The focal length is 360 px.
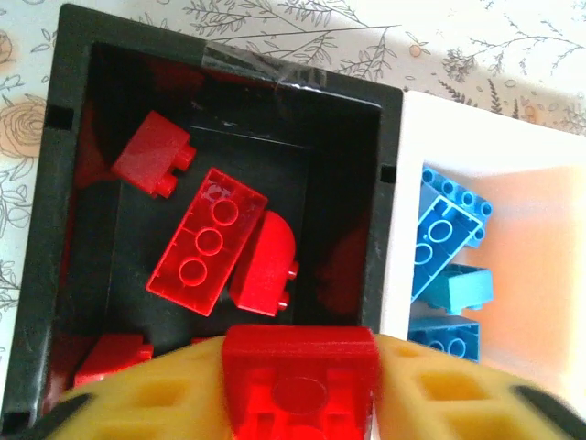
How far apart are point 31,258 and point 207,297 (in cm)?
7.9

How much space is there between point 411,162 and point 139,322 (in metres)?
0.151

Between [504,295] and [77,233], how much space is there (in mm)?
231

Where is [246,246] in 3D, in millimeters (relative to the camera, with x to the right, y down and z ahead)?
(-24, 13, 176)

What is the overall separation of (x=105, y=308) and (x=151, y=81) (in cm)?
11.2

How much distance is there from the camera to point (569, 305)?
18.3cm

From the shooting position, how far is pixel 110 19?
0.109 metres

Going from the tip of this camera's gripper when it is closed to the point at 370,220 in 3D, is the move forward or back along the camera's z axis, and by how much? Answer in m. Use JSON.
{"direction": "forward", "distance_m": 0.045}

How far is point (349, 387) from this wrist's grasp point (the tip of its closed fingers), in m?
0.020

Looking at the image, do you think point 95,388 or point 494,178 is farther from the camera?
point 494,178

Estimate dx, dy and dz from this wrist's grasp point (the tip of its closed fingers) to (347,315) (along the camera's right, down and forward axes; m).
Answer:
(0.019, 0.005, 0.052)

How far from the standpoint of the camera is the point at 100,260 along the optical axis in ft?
0.502

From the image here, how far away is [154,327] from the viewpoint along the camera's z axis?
18.3 cm

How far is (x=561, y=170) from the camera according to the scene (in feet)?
0.631

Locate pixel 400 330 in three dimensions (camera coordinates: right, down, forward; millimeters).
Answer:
(41, 43, 140)

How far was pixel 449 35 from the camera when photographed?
243 mm

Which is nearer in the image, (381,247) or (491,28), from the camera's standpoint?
(381,247)

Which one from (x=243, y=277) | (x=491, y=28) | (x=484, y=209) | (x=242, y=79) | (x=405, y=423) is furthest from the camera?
(x=491, y=28)

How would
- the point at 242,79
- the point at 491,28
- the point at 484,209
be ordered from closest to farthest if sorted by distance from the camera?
the point at 242,79
the point at 484,209
the point at 491,28

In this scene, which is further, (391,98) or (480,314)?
(480,314)

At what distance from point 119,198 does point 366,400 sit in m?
0.153

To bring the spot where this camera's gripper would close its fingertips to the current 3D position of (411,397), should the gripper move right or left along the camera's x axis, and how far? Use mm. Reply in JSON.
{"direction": "right", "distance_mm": 19}

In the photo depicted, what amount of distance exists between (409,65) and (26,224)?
23.7 centimetres

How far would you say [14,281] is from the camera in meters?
0.167

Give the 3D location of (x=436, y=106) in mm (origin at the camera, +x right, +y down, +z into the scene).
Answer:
(58, -47, 146)

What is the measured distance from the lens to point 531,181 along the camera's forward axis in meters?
0.210

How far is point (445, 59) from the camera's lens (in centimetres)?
24.2
